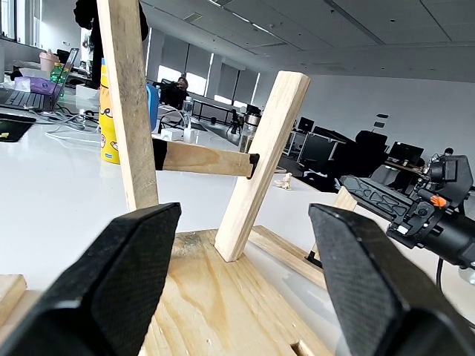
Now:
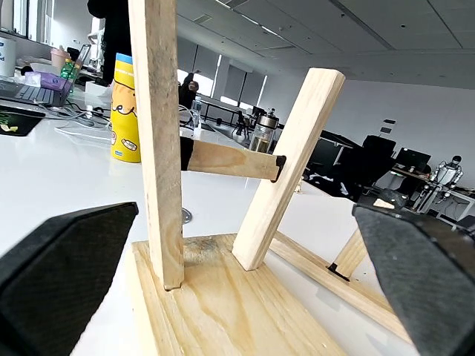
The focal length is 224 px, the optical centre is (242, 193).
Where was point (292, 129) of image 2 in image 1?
[264, 129]
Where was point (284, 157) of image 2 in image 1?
[257, 155]
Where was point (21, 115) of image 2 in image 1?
[12, 121]
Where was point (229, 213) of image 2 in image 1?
[216, 210]
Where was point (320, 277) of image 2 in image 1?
[298, 267]
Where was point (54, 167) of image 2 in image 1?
[45, 171]
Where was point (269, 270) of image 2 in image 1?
[249, 261]
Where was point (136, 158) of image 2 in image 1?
hidden
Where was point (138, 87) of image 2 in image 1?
[111, 96]
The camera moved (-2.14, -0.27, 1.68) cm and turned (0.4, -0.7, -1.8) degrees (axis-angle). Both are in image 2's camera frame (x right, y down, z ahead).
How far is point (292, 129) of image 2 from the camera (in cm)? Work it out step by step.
Same point in image 1: (264, 129)
Lens distortion: small
Without the rotation = (264, 129) rotated by (-0.4, 0.7, 1.8) degrees = (269, 131)
Parallax in x = 269 - 292 = -23 px
Pixels from centre = 269 - 242 = 27 px
Depth = (focal length × move right - pixels from centre × move ahead) / parallax = (224 × (-2.14) - 27 × 1.68) / (-23) = (-479.36 - 45.36) / (-23) = -524.72 / (-23) = 22.8 cm
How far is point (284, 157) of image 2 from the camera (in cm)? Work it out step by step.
Same point in image 1: (257, 155)
Lens distortion: small
Without the rotation = (257, 155) rotated by (-0.4, 0.7, 1.8) degrees = (261, 157)
Parallax in x = 261 - 284 = -23 px
Pixels from centre = 261 - 242 = 19 px
Depth = (focal length × move right - pixels from centre × move ahead) / parallax = (224 × (-2.14) - 19 × 1.68) / (-23) = (-479.36 - 31.92) / (-23) = -511.28 / (-23) = 22.2 cm
